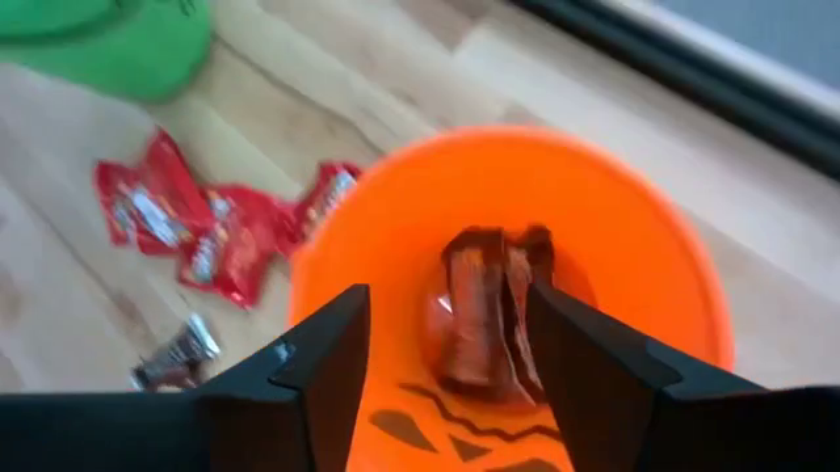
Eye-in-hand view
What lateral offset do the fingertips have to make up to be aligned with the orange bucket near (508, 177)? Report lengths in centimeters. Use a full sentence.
Relative to the jaws, the side-to-side position of the orange bucket near (508, 177) is 3 cm right.
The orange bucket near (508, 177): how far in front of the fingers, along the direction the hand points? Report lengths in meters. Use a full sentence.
Measured along the approach axis, the fingertips are short of the orange bucket near (508, 177) by 0.08 m.
